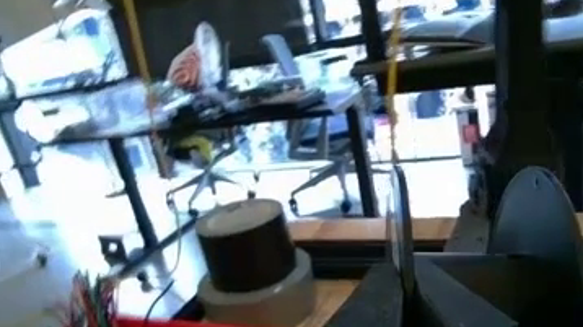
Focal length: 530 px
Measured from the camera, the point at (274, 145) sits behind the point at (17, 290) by 0.54 m.
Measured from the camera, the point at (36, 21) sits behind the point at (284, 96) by 1.51 m.
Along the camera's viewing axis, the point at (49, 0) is 3.67 m out.
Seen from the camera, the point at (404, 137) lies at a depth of 3.42 m.
